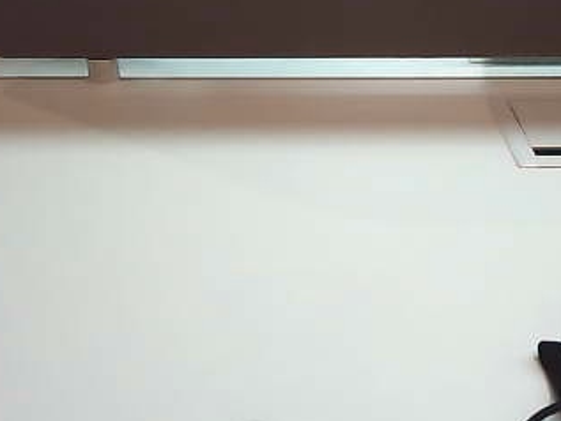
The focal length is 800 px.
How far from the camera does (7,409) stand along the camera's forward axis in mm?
345

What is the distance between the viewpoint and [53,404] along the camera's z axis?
1.134ft

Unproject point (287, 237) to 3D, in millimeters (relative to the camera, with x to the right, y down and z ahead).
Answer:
(4, 15, 444)

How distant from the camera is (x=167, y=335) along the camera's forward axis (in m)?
0.38

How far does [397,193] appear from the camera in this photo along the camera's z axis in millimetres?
482

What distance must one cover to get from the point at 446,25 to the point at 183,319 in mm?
336

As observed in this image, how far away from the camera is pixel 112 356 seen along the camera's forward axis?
14.52 inches

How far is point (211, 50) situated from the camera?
0.63 meters

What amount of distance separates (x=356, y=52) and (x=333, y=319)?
29.7cm

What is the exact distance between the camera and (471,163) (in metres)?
0.51

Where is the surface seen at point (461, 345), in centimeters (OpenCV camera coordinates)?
(8.1, 6.1, 36.1)

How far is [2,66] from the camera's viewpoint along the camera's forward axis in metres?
0.69

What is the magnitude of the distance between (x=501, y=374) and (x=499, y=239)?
10.7 centimetres

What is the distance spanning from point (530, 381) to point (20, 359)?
0.725ft

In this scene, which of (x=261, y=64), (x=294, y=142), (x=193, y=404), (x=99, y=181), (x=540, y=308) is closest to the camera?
(x=193, y=404)

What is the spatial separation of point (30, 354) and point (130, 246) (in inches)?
3.48

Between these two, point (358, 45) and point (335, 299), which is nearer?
point (335, 299)

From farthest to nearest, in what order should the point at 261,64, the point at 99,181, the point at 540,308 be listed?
the point at 261,64 > the point at 99,181 > the point at 540,308

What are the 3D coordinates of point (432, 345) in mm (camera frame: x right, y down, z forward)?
(69, 61, 362)

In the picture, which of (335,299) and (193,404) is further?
(335,299)

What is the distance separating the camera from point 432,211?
1.514ft

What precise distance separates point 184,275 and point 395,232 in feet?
0.38
